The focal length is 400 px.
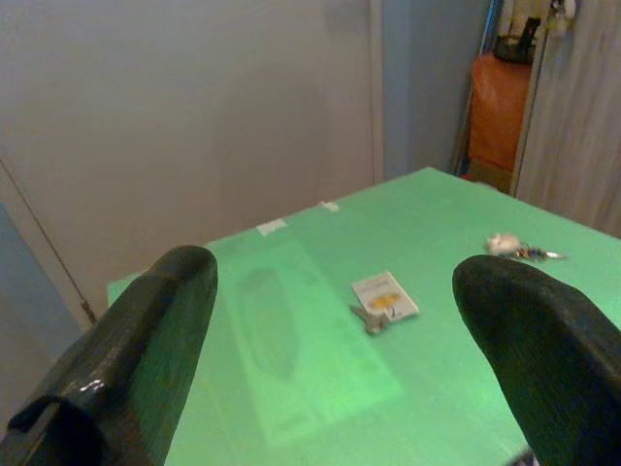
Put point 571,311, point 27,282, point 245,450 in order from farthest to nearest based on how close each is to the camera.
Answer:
1. point 27,282
2. point 245,450
3. point 571,311

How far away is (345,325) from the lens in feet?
1.488

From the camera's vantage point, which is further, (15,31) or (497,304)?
(15,31)

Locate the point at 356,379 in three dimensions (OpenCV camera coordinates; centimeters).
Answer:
(4.2, 14.5, 39.3)

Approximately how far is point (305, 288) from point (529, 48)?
941mm

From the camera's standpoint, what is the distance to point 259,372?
40.6cm

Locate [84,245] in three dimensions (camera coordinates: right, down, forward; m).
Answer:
(-0.526, 0.025, 0.901)

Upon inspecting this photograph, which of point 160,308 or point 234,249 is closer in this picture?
point 160,308

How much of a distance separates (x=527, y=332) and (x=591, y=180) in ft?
3.435

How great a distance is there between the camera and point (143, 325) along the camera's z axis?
65 mm

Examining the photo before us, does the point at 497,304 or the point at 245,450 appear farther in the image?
the point at 245,450

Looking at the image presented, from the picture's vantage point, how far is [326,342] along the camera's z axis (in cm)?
43.5

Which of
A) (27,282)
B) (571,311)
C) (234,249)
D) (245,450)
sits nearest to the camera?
(571,311)

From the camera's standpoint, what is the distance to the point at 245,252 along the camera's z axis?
1.994ft

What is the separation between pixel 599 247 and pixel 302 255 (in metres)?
0.401

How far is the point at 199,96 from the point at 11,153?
15.25 inches

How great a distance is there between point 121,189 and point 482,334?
0.935 m

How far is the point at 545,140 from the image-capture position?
3.188 ft

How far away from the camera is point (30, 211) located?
32.45 inches

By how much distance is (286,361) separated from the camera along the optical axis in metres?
0.415

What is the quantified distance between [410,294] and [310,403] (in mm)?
186

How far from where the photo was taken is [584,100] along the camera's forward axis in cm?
87.1

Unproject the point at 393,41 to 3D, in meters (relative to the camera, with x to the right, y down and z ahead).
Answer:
(0.212, -0.515, 1.049)
